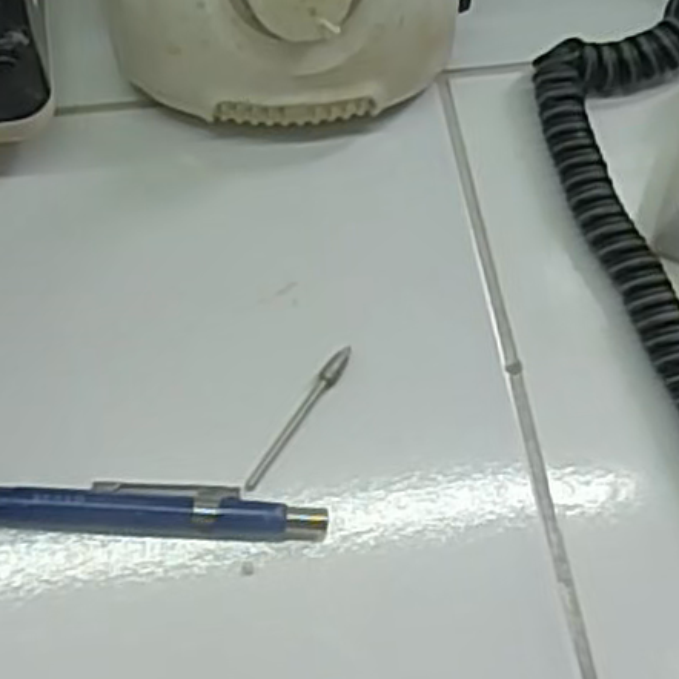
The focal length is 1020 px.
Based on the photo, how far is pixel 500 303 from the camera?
0.288m

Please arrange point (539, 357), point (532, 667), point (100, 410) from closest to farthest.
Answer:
1. point (532, 667)
2. point (539, 357)
3. point (100, 410)

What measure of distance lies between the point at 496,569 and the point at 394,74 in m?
0.136

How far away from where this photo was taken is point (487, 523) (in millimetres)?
265

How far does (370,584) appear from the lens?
0.258 metres

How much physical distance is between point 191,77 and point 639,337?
0.141m

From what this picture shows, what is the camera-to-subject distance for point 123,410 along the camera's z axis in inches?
12.26

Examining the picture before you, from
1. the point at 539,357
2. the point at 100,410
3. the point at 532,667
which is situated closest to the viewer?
the point at 532,667

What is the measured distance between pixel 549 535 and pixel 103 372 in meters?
0.136

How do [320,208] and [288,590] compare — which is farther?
[320,208]

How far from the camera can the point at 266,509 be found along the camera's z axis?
0.831 ft

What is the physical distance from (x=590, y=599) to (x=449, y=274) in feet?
0.301

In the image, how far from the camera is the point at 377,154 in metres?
0.302

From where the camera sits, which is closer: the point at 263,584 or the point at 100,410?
the point at 263,584

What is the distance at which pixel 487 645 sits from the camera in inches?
10.05

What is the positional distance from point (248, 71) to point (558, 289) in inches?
4.15

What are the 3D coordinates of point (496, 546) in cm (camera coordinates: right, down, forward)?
(3.9, 5.1, 26.4)

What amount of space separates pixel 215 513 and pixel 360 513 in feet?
0.124

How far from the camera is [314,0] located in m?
0.247

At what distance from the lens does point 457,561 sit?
26.1 cm

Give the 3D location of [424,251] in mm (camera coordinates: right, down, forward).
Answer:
(24, -26, 293)

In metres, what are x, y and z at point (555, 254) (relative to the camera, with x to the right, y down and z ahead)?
(0.061, -0.025, 0.291)

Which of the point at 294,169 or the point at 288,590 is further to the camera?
the point at 294,169
